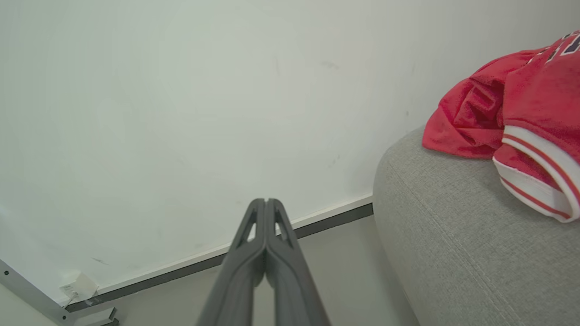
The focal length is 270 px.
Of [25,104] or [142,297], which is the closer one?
[25,104]

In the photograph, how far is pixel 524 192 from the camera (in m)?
0.22

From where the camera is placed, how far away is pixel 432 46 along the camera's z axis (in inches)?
23.20

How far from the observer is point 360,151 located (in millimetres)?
689

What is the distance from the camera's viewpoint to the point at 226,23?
0.55 meters

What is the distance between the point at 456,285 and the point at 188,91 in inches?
23.11

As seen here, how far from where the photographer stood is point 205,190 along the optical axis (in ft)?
2.35

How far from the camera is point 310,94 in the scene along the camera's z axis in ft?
2.03

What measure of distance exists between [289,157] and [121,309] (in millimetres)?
796

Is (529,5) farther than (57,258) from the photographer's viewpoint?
No

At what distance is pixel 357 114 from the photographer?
64.6cm

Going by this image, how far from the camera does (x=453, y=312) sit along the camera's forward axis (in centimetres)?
23.4

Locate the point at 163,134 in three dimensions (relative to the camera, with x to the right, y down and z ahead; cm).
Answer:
(-30.8, -7.1, 64.1)

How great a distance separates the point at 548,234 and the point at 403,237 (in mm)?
145

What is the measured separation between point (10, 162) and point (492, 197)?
1023 millimetres

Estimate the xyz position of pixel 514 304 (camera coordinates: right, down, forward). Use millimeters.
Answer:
(163, 102, 191)

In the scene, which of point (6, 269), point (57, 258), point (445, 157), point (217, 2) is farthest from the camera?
point (57, 258)
